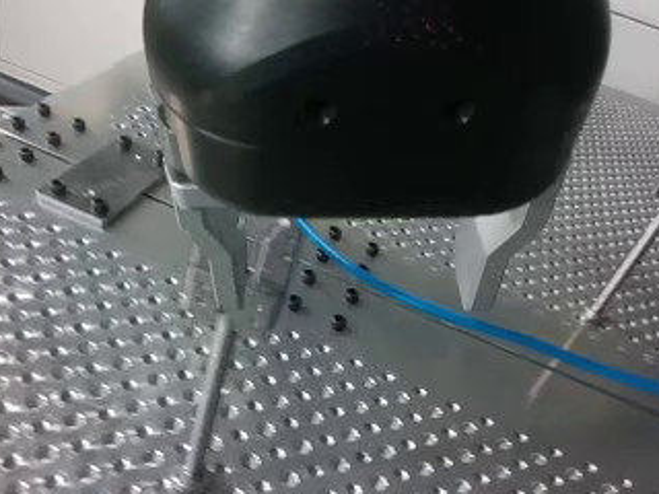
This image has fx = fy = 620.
the depth at the post seen at column 211, row 402?
A) 24 cm
B) 51 cm
C) 108 cm
D) 12 cm
A) 24 cm
Looking at this photo, what's the depth of pixel column 202, row 457?
A) 44 cm
B) 27 cm
C) 72 cm
D) 16 cm
B) 27 cm
Can you tell how far pixel column 77, row 52 is from the camera?
A) 276 cm
B) 177 cm
B) 177 cm
